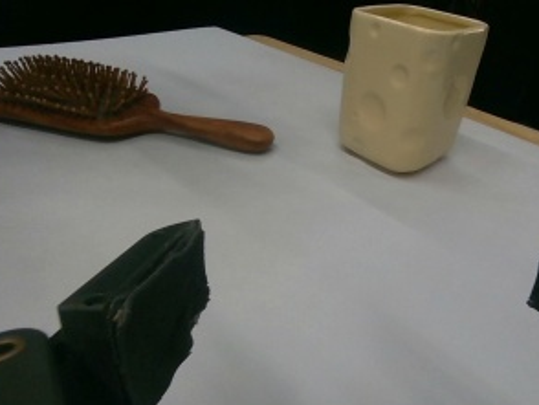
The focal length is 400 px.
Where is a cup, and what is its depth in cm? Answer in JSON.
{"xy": [417, 46], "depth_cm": 25.9}
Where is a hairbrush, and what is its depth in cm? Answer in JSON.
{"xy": [79, 96], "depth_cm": 31.5}
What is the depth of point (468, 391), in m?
0.17
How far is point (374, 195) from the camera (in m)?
0.30
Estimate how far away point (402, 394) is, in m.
0.17
